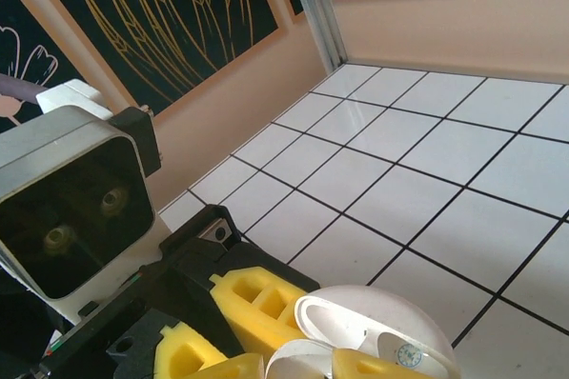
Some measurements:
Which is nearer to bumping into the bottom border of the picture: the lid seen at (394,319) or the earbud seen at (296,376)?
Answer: The earbud
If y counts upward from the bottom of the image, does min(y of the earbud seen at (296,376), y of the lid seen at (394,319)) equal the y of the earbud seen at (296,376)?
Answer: Yes
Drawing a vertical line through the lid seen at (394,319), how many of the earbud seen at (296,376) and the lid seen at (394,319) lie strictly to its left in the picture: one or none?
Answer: One
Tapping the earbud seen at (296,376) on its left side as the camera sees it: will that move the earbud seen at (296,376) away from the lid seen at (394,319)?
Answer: No
